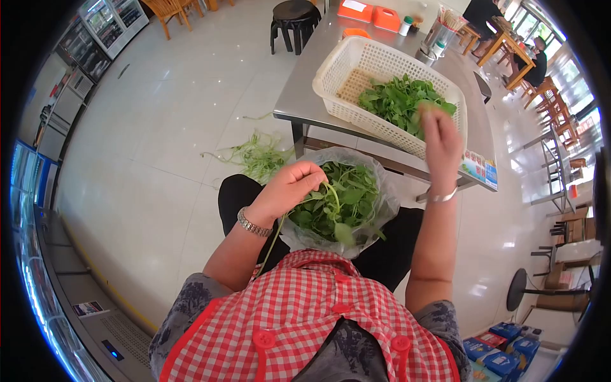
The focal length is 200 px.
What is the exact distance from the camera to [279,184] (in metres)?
0.30

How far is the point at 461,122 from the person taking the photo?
0.37 meters

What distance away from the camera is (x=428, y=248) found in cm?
28.6

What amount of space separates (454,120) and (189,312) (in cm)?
68.6

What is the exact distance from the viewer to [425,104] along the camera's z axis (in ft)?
0.73

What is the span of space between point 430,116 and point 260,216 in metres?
0.30

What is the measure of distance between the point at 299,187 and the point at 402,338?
263 millimetres

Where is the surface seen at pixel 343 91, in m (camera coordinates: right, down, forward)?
(0.094, -0.297, 0.493)

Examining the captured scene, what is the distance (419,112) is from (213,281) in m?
0.41

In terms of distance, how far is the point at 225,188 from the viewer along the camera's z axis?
19.93 inches

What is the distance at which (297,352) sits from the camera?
15.0cm

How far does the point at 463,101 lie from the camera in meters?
0.38

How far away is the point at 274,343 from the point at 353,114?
0.44 metres

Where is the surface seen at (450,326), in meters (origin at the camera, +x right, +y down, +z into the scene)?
(0.198, 0.184, 0.177)

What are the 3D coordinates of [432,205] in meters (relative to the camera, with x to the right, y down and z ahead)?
(0.200, 0.014, 0.278)

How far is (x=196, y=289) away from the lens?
8.80 inches

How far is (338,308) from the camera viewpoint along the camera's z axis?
22.7cm
